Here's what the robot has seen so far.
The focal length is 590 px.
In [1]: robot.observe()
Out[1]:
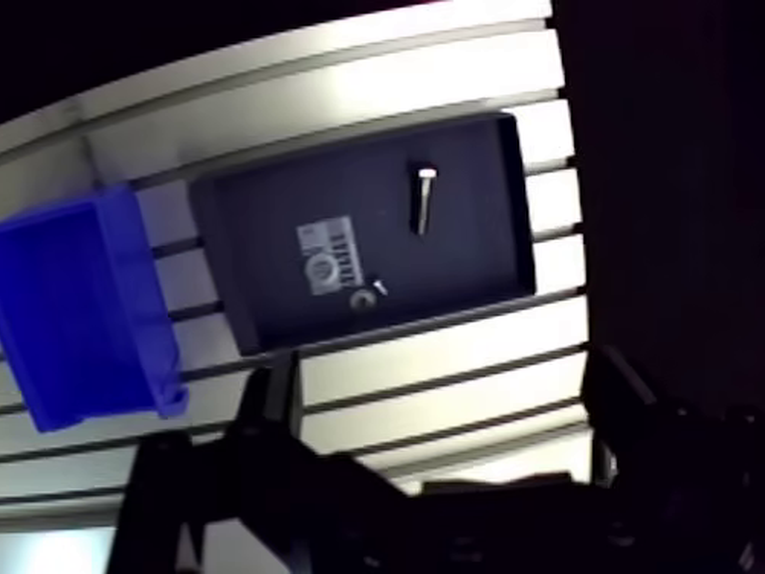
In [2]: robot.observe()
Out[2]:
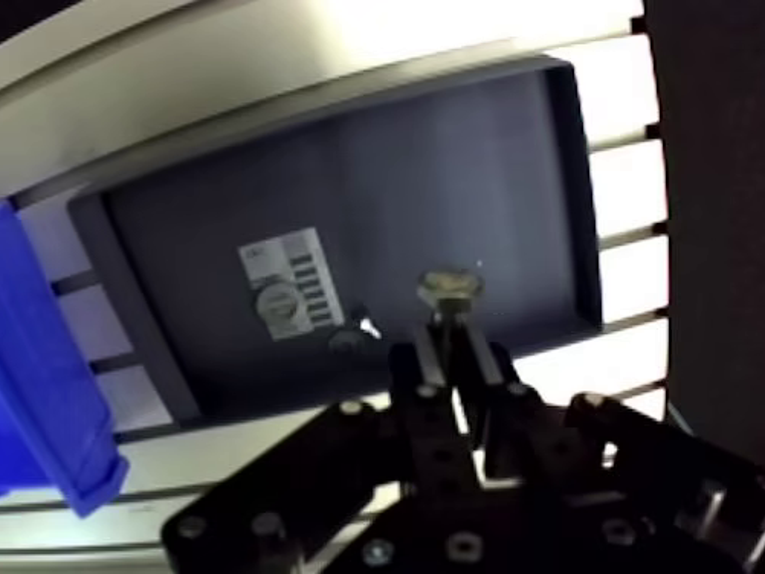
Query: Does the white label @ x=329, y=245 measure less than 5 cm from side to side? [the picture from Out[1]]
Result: Yes.
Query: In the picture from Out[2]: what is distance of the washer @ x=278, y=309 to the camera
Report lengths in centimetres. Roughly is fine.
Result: Roughly 27 cm.
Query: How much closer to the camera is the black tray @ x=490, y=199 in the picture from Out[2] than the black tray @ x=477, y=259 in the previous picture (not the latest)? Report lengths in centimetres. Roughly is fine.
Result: 16 cm.
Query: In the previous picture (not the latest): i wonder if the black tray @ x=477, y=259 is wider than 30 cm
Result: No.
